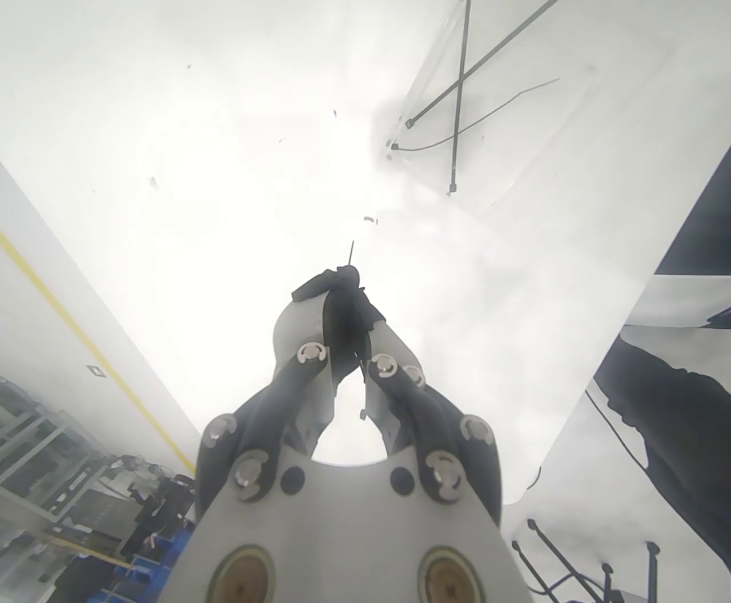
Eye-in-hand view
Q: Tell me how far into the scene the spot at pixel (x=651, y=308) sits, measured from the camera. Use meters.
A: Seen from the camera, the spot at pixel (x=651, y=308) lies at a depth of 0.50 m.
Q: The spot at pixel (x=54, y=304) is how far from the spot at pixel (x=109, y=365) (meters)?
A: Between the spot at pixel (x=109, y=365) and the spot at pixel (x=54, y=304), the distance is 0.54 m.
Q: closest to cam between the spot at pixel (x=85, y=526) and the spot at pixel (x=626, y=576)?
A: Measured from the camera, the closer of the spot at pixel (x=85, y=526) and the spot at pixel (x=626, y=576) is the spot at pixel (x=626, y=576).
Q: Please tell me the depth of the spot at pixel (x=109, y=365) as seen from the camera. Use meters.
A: The spot at pixel (x=109, y=365) has a depth from the camera of 1.90 m.
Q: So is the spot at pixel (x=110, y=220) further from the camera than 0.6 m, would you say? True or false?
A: false
